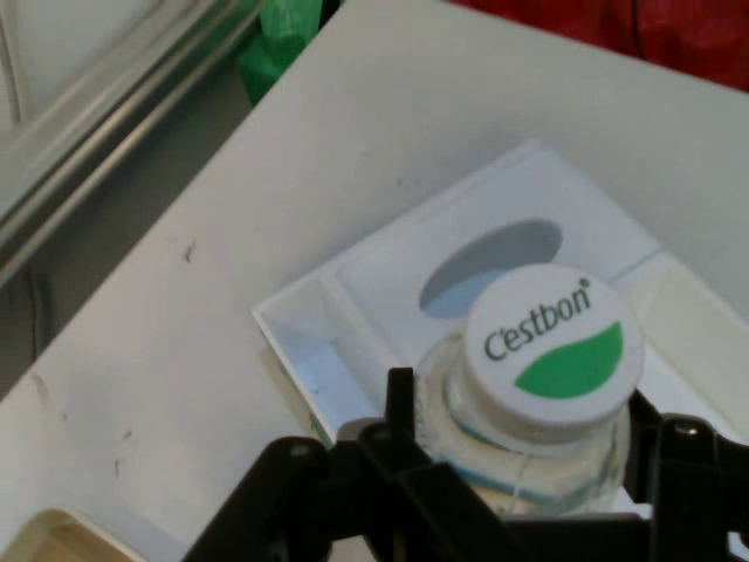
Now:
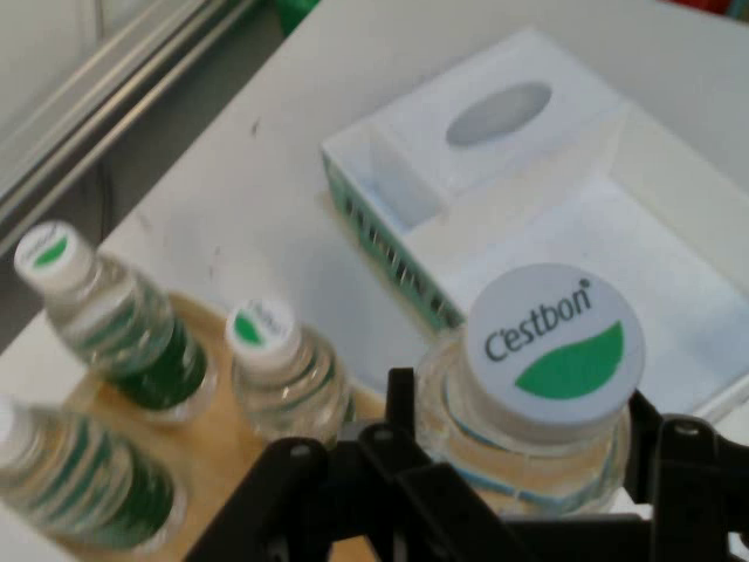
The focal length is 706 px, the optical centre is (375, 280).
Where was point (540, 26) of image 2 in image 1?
[546, 116]
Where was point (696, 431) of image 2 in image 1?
on the gripper
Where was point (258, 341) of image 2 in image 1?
out of view
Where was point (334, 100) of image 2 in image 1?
[288, 216]
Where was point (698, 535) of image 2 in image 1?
on the gripper
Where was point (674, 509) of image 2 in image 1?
on the gripper
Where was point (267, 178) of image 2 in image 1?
[200, 325]
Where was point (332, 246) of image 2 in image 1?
[278, 426]
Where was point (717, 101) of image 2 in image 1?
out of view
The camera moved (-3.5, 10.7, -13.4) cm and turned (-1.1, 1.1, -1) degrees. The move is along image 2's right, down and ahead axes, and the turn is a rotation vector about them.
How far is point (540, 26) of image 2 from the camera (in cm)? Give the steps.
In image 1: (546, 116)
Lens distortion: small
Corrected for the turn = (546, 116) rotated by (1.1, -1.1, 1) degrees = (535, 105)
Shift in y = 105 - 26 = 79 px
Pixels from centre = 105 - 280 = -175 px
Depth = (focal length * move down - pixels from centre * move ahead) / shift = (706 * 10.7 - (-175) * (-13.4)) / 79 = (7554.2 - 2345) / 79 = 5209.2 / 79 = 65.9 cm
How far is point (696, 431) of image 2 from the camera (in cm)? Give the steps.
In image 1: it moves with the camera, so can't triangulate
Estimated depth ≈ 14.1 cm
